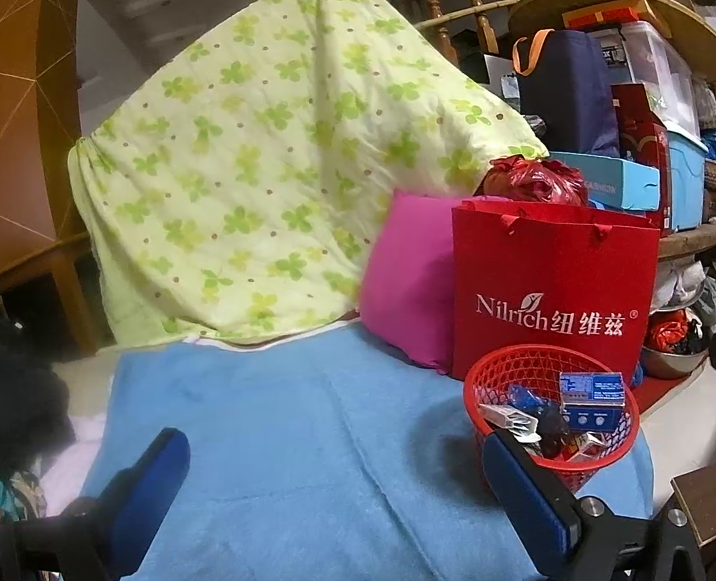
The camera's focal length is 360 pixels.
1. Camera-to-pixel (202,426) range?
23.5 in.
2. Check which of pixel (121,163) and pixel (469,71) is farther from the camera.
Pixel (469,71).
3. Who's farther from the camera here, pixel (342,535) or pixel (39,293)?
Pixel (39,293).
4. What's the distance to pixel (214,302) from the camera position?
38.7 in.
5. Checking: how far is pixel (83,479) from my camera right now?
17.6 in.
